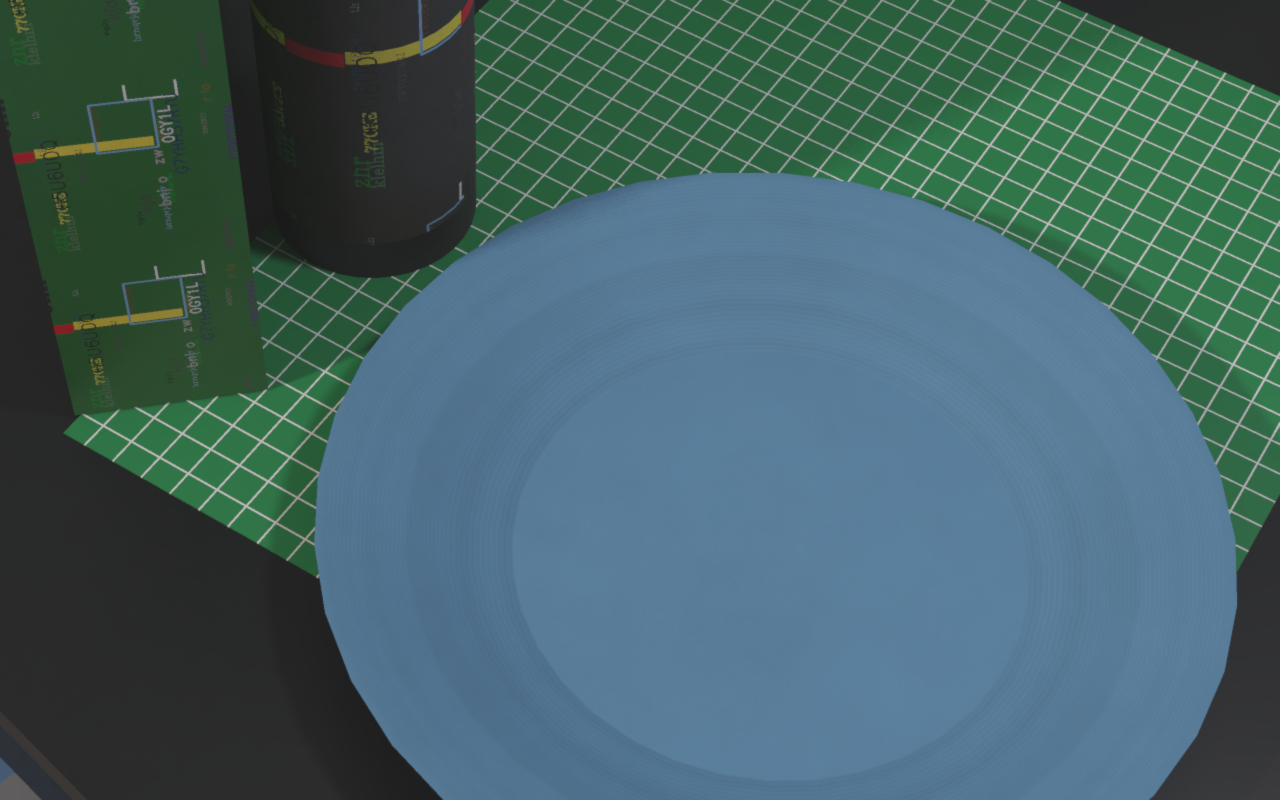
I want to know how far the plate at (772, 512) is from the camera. It's roughly 63.2 centimeters from the lens.
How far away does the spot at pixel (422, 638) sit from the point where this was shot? The camera is 59.0 centimeters from the spot at pixel (422, 638).
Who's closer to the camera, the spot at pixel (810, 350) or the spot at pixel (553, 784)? The spot at pixel (553, 784) is in front.
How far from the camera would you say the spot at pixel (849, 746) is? I'd say 58.9 centimeters.
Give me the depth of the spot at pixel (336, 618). Close to 58.2 centimeters.
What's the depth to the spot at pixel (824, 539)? The depth is 62.8 centimeters.
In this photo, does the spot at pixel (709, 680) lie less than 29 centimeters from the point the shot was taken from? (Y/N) N
